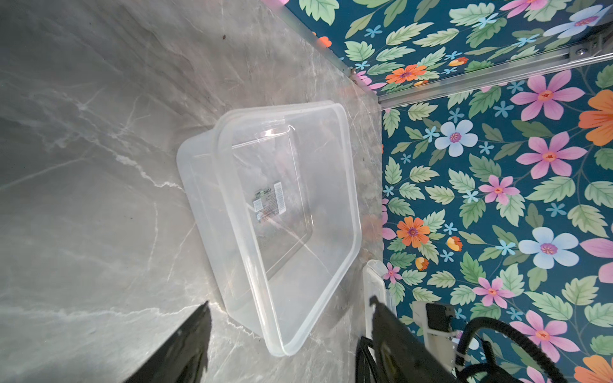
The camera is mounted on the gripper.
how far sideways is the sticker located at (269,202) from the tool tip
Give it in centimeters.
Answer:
My estimate is 3.1cm left.
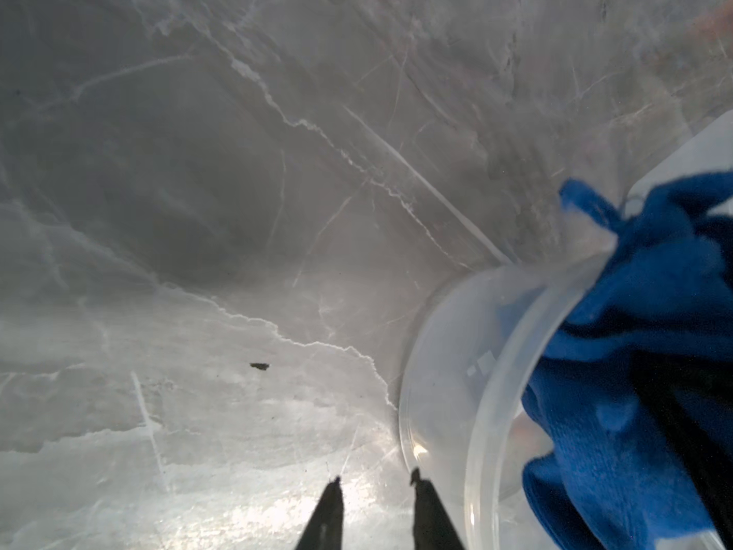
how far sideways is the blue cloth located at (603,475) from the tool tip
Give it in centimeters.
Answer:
My estimate is 7.9cm right.
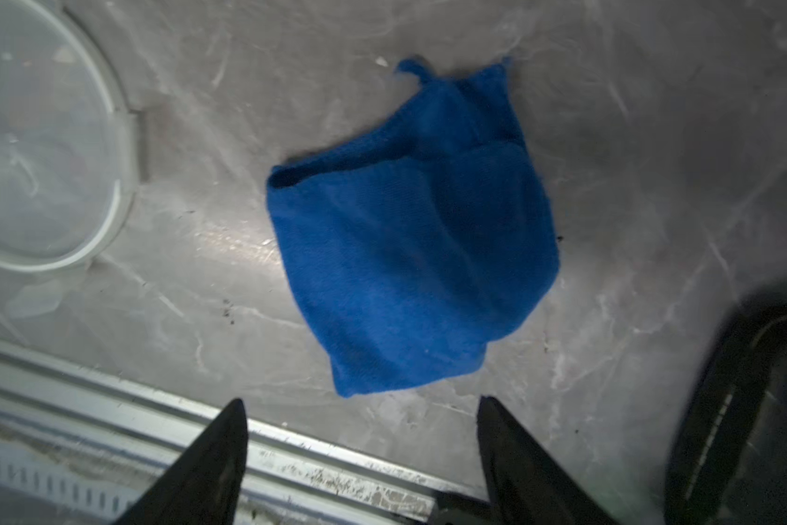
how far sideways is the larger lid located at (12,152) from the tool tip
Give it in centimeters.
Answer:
My estimate is 21.0cm left.
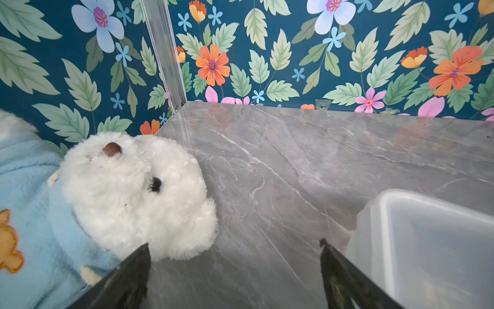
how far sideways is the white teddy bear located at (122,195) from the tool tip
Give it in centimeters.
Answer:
My estimate is 8.6cm left.
